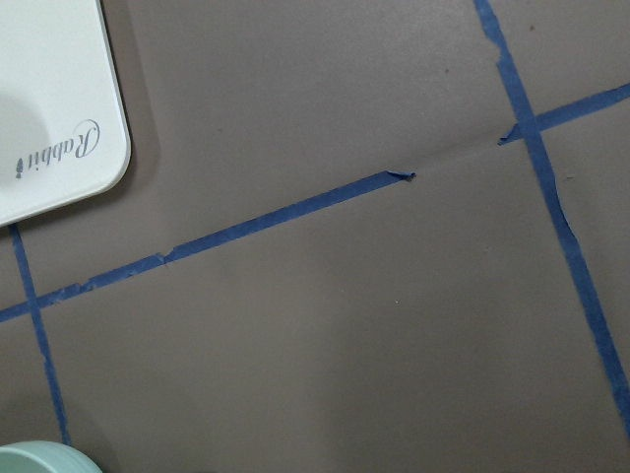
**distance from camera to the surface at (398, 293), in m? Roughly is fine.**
Roughly 0.30 m.

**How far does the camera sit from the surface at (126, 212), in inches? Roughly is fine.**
The surface at (126, 212) sits about 14 in away.

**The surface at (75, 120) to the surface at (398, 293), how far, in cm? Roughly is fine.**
My estimate is 29 cm.

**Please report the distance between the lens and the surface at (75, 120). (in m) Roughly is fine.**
Approximately 0.36 m.

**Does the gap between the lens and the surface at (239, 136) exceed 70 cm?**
no

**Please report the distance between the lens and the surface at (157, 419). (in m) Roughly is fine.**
Its depth is about 0.35 m.

